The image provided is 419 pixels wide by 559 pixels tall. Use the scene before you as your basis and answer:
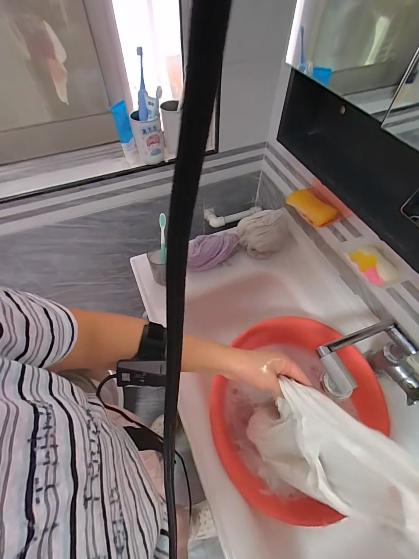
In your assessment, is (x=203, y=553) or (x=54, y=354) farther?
(x=203, y=553)

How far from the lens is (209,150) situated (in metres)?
0.864

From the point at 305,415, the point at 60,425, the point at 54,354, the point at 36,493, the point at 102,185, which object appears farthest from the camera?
the point at 102,185

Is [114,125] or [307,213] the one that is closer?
[307,213]

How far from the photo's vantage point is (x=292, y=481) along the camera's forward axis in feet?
1.471

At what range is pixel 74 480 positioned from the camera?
20.5 centimetres

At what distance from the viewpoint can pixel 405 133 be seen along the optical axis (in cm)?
120.9

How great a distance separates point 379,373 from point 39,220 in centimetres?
98.2

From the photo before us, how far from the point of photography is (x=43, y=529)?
0.170 metres

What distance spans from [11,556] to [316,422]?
0.314 m

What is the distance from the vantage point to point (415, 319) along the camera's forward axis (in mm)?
561

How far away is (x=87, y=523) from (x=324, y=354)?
34.7cm

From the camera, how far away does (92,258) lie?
0.968m

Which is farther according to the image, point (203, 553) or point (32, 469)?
point (203, 553)

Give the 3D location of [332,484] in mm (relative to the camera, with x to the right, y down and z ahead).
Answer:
(159, 265, 345)

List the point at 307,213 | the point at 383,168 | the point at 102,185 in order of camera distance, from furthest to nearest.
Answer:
the point at 102,185 → the point at 307,213 → the point at 383,168

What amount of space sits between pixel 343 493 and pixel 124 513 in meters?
0.267

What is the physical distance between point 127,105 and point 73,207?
0.335m

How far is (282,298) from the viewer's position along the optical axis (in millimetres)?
754

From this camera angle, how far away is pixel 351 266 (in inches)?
22.06

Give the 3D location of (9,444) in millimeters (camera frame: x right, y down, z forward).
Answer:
(-137, 113, 183)

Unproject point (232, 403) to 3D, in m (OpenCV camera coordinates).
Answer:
(0.051, 0.282, 0.607)

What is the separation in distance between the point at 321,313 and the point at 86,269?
32.41 inches
